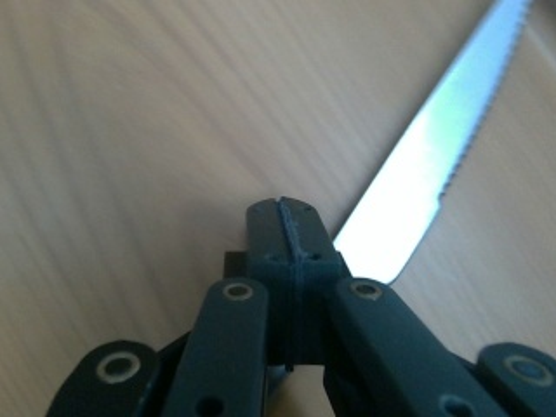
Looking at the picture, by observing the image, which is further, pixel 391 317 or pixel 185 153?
pixel 185 153

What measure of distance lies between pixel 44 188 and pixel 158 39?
0.059m

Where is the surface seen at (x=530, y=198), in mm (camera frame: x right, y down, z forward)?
(72, -3, 115)

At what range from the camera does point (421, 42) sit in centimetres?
11.7

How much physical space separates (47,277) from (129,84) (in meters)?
0.065

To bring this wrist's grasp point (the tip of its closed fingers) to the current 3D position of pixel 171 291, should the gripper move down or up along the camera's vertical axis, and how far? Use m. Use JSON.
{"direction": "down", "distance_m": 0.019}

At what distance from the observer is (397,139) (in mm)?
116

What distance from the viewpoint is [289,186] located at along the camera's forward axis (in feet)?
0.375

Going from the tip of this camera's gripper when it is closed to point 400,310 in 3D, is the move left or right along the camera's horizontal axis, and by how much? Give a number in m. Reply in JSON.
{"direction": "right", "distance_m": 0.023}

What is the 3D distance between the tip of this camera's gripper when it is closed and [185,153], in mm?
35

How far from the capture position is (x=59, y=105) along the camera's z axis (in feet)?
0.372

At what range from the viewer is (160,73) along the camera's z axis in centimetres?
11.5

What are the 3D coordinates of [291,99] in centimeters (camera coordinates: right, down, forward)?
(0.4, -3.3, 11.6)

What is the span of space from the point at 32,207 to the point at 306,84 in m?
0.094

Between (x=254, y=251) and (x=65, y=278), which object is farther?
(x=65, y=278)

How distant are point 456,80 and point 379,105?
23mm

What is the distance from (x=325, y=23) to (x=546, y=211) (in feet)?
0.278

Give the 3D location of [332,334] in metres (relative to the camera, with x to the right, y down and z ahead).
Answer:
(0.010, 0.023, 0.071)

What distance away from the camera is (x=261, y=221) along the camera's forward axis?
3.45 inches

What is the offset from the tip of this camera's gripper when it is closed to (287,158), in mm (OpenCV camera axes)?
(5, -21, 2)

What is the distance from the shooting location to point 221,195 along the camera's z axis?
113mm

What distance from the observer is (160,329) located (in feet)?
0.364

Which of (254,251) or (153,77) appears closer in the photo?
(254,251)

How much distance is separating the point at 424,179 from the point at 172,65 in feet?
0.275

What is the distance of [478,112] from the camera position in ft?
0.382
